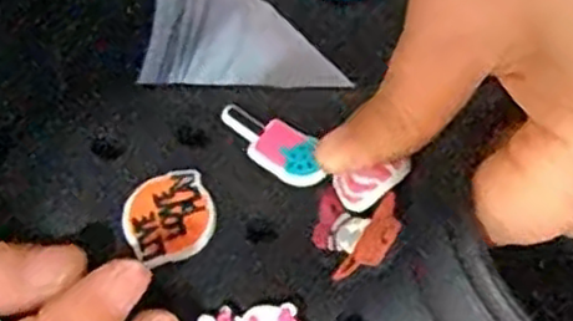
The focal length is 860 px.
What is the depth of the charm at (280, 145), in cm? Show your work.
Opposite edges: (220, 118), (326, 174)
Actual size ≈ 3.2 cm
Size in the image = √((326 - 220)² + (174 - 118)²) = 120 px
Depth = focal length · actual size / size in the image = 860 · 3.2 / 120 = 22.9 cm
